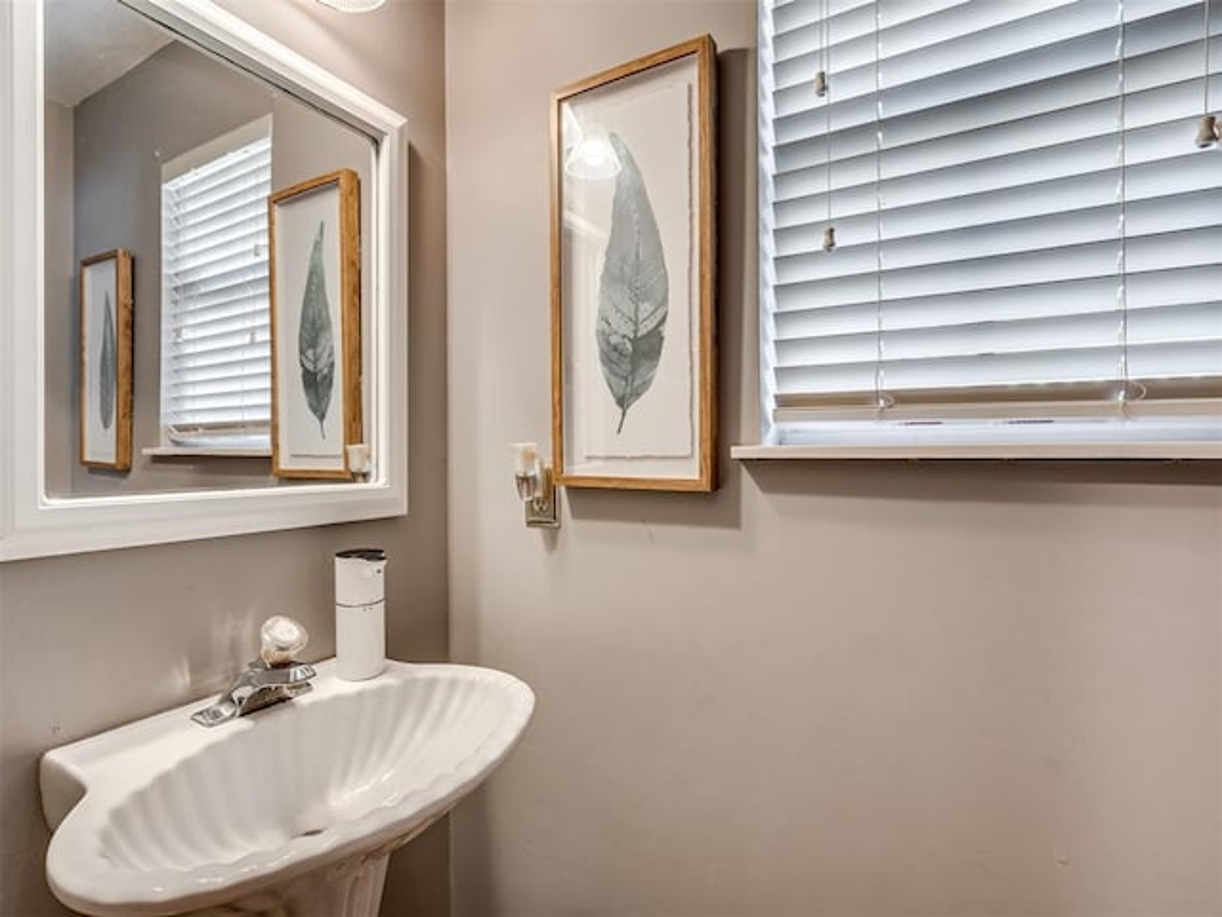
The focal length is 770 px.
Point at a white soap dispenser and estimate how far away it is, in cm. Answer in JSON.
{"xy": [359, 614], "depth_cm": 110.0}
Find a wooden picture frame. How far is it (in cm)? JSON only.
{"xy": [636, 276], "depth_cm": 116.7}
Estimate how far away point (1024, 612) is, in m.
0.93
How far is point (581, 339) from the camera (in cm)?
122.9
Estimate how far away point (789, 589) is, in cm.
107.5
